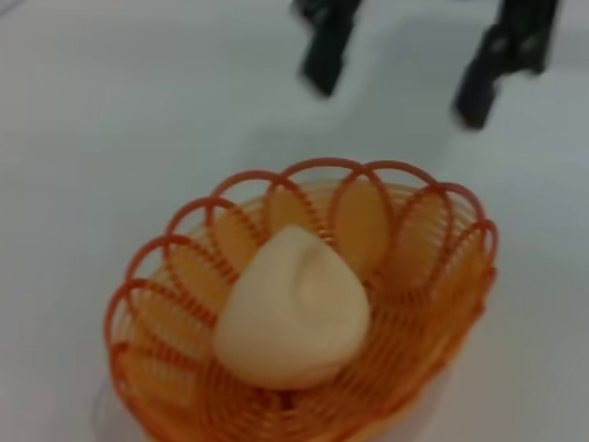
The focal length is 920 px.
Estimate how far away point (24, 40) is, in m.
0.641
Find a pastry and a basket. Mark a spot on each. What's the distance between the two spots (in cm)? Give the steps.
Pastry: at (294, 314), depth ≈ 32.7 cm
Basket: at (168, 429), depth ≈ 30.4 cm
Offset across the image ≈ 5.6 cm
Depth offset = 32.7 − 30.4 = 2.3 cm
Straight-line distance = √(offset across the image² + depth offset²) = √(5.6² + 2.3²) = 6.1 cm
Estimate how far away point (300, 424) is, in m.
0.337
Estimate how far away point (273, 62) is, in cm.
60.6
